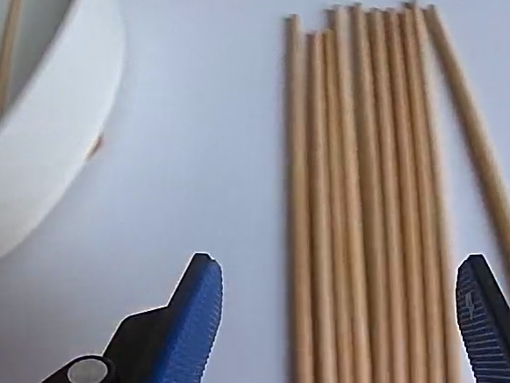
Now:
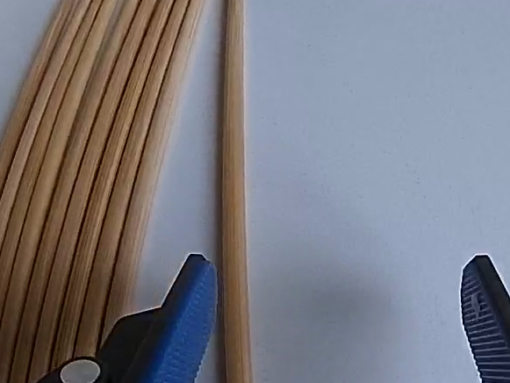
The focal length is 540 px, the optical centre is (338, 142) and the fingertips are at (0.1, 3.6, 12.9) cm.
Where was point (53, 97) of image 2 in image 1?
[330, 165]
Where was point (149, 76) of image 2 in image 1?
[415, 139]
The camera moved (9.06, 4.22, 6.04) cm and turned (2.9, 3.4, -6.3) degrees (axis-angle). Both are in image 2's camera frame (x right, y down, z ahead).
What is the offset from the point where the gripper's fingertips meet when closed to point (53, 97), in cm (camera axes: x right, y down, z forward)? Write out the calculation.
Same point in image 1: (330, 165)
Lens distortion: too large to triangulate
Estimated depth ≈ 19.1 cm
Right of the camera ≈ -11.2 cm
Down from the camera ≈ -1.8 cm
Offset = (right, down, depth) − fingertips = (-11.2, -1.8, 19.1) − (0.1, 3.6, 12.9) = (-11.3, -5.4, 6.2) cm
If I closed now, would that point be between the fingertips? no
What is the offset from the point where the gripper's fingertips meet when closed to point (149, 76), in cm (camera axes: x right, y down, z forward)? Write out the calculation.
Same point in image 1: (415, 139)
Lens distortion: small
Without the rotation = (415, 139) rotated by (-2.9, -3.4, 6.3) degrees = (381, 173)
Shift in x = 381 − 149 = 232 px
Pixels from centre = 381 − 338 = 43 px
Depth = (focal length × move right − pixels from centre × move ahead) / shift = (540 × 9.06 − 43 × 6.04) / 232 = (4892.4 − 259.72) / 232 = 4632.68 / 232 = 20.0 cm
Right of the camera ≈ -7.4 cm
Down from the camera ≈ -2.6 cm
Offset = (right, down, depth) − fingertips = (-7.4, -2.6, 20.0) − (0.1, 3.6, 12.9) = (-7.5, -6.2, 7.1) cm
If I closed now, would that point be between the fingertips? no
